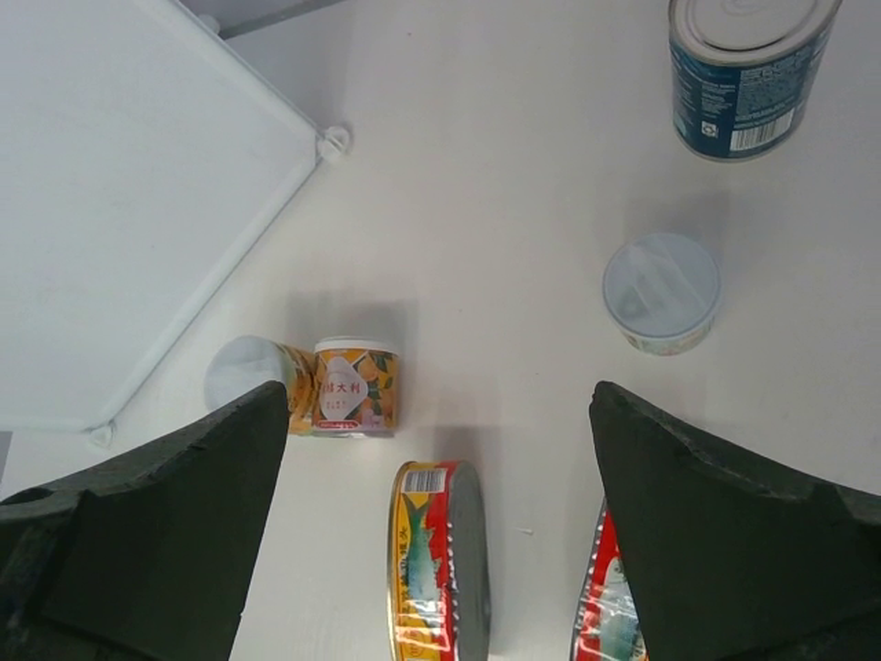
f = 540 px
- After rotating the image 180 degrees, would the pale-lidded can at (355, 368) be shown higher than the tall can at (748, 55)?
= yes
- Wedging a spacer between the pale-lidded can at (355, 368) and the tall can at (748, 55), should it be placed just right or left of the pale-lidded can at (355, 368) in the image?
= right
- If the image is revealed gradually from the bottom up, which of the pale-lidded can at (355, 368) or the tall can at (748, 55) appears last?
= the tall can
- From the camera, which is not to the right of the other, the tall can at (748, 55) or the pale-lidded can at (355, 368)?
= the pale-lidded can
